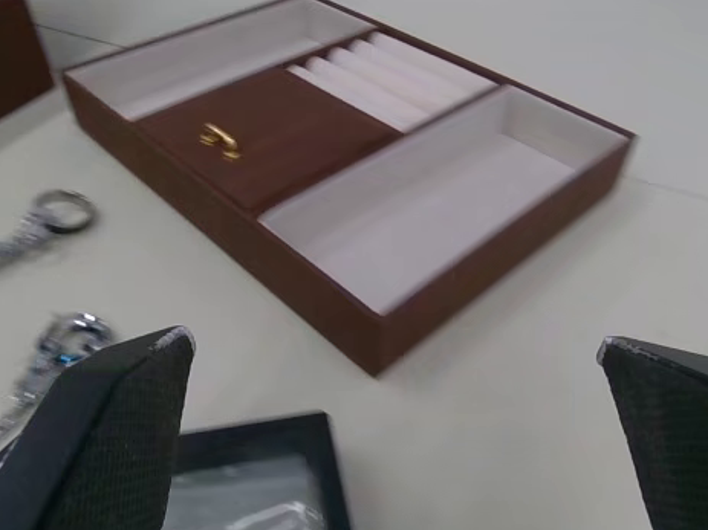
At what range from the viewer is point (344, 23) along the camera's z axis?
34.0 cm

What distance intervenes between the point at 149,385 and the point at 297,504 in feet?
0.28

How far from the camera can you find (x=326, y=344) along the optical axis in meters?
0.19

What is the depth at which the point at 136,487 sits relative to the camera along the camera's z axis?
0.242ft

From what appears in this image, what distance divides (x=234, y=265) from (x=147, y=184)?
6.4 cm

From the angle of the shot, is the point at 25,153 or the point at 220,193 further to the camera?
the point at 25,153

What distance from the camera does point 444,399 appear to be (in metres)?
0.18

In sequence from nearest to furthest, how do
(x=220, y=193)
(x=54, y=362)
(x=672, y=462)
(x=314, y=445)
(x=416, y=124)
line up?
(x=672, y=462), (x=314, y=445), (x=54, y=362), (x=220, y=193), (x=416, y=124)

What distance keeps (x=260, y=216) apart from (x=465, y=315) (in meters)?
0.08

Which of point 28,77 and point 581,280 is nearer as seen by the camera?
point 581,280

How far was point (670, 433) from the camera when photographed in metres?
0.08

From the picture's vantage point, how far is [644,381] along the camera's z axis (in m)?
0.09

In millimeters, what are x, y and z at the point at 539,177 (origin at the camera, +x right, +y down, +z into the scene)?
(81, -38, 263)

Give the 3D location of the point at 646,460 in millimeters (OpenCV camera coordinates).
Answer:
(44, 30, 88)

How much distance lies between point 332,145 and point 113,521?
7.62 inches

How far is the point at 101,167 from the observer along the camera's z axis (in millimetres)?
265

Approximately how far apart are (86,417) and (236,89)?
230mm

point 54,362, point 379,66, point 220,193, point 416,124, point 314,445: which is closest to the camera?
point 314,445

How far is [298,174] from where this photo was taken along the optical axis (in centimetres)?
22.6

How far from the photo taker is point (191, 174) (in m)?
0.22

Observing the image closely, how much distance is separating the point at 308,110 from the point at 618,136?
13.3 centimetres

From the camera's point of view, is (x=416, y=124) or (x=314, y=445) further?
(x=416, y=124)

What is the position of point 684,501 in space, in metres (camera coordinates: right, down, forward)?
(0.045, 0.032, 0.077)
